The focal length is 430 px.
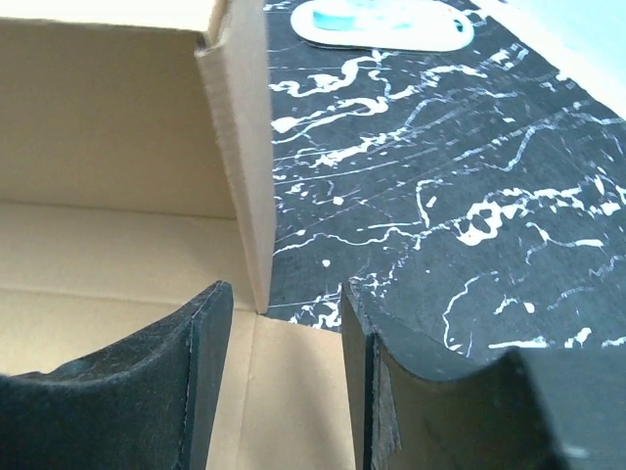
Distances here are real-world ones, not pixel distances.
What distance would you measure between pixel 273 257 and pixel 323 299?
0.041 metres

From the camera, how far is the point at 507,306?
0.839 feet

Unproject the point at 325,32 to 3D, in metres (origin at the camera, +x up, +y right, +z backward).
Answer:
(0.182, 0.011, -0.382)

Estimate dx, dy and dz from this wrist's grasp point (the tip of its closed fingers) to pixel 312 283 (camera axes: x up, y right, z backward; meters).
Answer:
(-0.010, 0.010, -0.107)

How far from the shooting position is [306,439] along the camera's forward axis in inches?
8.29

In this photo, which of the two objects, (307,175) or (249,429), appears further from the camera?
(307,175)

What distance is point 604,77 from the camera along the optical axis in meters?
0.370

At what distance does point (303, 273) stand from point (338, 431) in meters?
0.090

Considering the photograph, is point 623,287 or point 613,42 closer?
point 623,287

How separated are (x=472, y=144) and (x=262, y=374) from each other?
23.0cm

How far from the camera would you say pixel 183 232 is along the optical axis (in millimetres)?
267

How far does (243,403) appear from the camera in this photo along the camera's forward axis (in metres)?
0.217

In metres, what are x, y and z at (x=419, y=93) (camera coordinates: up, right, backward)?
(0.117, 0.088, -0.352)

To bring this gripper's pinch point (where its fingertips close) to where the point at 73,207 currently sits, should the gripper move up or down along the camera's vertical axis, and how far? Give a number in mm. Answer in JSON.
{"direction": "up", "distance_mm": 37}

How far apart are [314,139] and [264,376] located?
17.5 centimetres

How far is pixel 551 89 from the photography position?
0.366m

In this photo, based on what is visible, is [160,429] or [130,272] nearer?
[160,429]

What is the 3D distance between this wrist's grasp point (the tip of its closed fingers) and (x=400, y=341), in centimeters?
6.7

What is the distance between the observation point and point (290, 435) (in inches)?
8.29

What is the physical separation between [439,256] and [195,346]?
20.5cm

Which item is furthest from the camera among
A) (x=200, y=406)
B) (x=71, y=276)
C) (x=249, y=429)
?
(x=71, y=276)

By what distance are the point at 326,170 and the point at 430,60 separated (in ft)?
0.533

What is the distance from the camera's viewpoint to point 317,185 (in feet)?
0.967

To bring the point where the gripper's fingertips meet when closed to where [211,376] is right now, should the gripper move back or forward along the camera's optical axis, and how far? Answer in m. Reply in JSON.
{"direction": "back", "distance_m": 0.034}

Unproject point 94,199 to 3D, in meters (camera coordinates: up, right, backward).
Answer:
(0.022, -0.132, -0.253)

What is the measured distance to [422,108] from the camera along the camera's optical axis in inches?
13.50

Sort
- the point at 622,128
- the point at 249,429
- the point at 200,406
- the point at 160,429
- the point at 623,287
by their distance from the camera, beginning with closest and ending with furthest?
the point at 160,429, the point at 200,406, the point at 249,429, the point at 623,287, the point at 622,128
